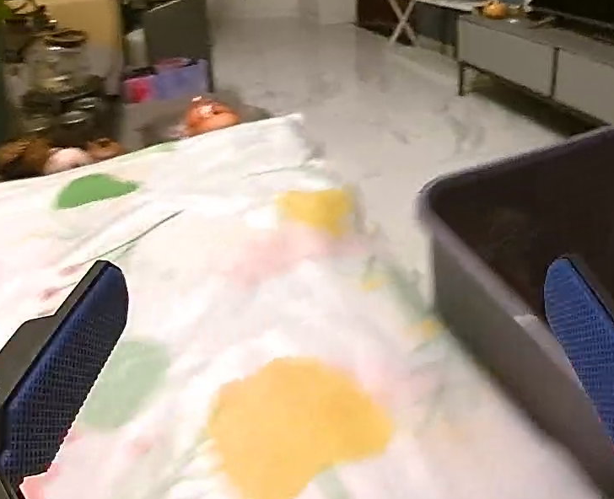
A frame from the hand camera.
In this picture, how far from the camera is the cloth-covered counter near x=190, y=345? 23.3 cm
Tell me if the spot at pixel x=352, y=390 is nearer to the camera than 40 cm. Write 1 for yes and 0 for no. 1
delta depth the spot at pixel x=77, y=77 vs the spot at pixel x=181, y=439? 67.2 cm
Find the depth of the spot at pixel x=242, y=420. 19.9 cm
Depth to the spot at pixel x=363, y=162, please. 170.2 cm
